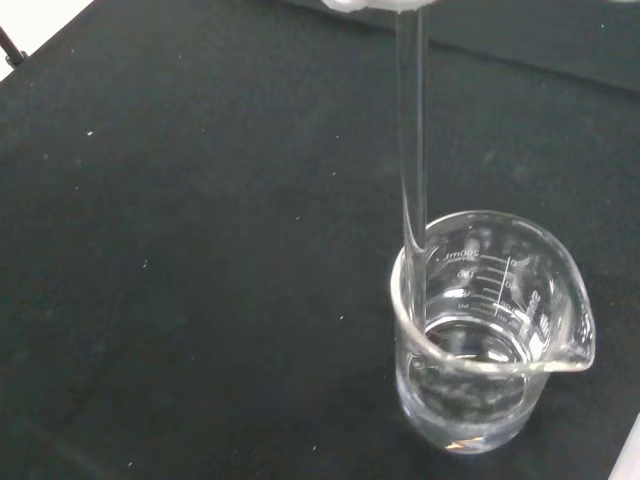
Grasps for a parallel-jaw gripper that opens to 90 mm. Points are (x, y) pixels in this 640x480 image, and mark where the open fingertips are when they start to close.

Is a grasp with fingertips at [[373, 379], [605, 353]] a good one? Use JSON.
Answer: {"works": true}

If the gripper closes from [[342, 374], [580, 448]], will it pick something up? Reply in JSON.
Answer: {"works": false, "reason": "slips"}

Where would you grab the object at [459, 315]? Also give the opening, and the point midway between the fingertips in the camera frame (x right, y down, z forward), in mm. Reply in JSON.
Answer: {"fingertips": [[374, 293], [606, 354]], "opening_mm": 90, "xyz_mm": [64, 32, 243]}

